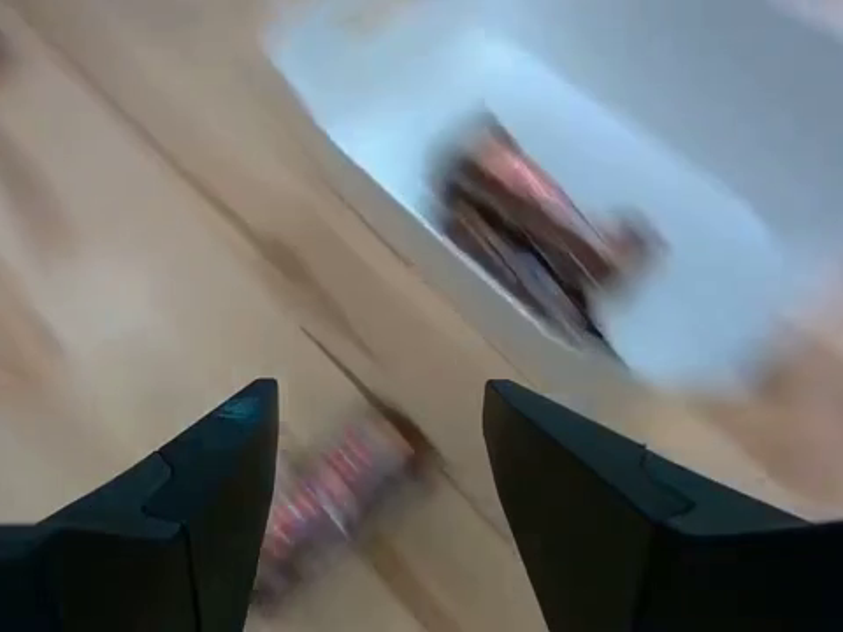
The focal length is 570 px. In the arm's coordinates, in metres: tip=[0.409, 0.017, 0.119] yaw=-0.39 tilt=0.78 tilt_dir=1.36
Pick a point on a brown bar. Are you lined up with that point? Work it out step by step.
Brown bar: pixel (329, 492)
Spot straight below the gripper: (426, 487)
Error right in the image ~ -0.033 m
Error up in the image ~ -0.004 m
Image right, in the arm's axes = (cos(yaw), sin(yaw)) = (cos(-0.39), sin(-0.39)) = (0.925, -0.380)
Image up, in the arm's axes = (-sin(yaw), cos(yaw)) = (0.380, 0.925)
Move = error right * image right + error up * image up = -0.033 * (0.925, -0.380) + (-0.004) * (0.380, 0.925) = (-0.032, 0.009) m
Target = tip + move = (0.409, 0.017) + (-0.032, 0.009) = (0.377, 0.026) m
Distance to move = sqrt((-0.032)**2 + 0.009**2) = 0.033 m
Lined up (within 0.02 m)? 0.033 >= 0.02, so no
